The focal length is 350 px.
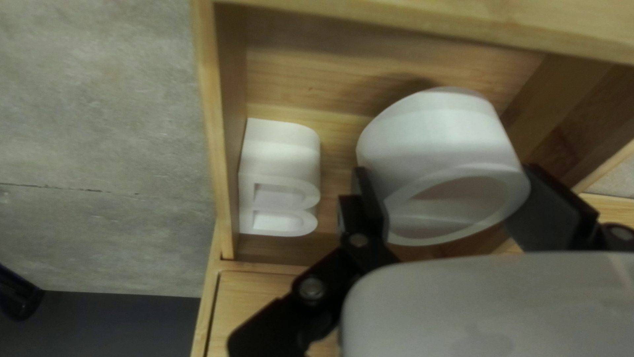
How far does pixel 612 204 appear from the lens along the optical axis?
28.2 centimetres

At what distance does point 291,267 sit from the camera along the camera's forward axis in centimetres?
20.7

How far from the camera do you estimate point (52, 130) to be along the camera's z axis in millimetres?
233

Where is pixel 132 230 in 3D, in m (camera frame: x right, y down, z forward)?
(-0.182, 0.045, 0.357)

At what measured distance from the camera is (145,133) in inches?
9.24

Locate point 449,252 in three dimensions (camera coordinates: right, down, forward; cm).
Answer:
(9.2, 4.6, 24.4)

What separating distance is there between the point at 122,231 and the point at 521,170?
357mm

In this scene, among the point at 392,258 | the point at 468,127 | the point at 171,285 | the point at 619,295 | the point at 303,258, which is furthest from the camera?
the point at 171,285

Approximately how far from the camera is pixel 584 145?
145 millimetres

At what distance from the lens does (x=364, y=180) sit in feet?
0.48

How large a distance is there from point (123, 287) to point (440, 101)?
1.729 feet

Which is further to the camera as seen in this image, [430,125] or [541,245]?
[430,125]

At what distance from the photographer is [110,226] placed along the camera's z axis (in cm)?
34.9

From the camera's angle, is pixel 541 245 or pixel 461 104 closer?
pixel 541 245

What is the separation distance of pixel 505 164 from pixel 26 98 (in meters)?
0.26

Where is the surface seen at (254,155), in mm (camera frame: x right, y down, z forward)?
(-31, -16, 186)

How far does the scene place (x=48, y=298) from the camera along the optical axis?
54.0 centimetres

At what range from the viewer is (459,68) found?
0.17 m

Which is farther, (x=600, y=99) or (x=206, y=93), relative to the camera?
(x=600, y=99)

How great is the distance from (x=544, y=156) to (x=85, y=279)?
54.8 centimetres

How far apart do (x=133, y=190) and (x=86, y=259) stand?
199 millimetres

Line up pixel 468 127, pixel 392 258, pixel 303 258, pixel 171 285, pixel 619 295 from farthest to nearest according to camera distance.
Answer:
pixel 171 285 > pixel 303 258 > pixel 468 127 > pixel 392 258 > pixel 619 295

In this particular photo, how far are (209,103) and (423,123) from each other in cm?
8.3
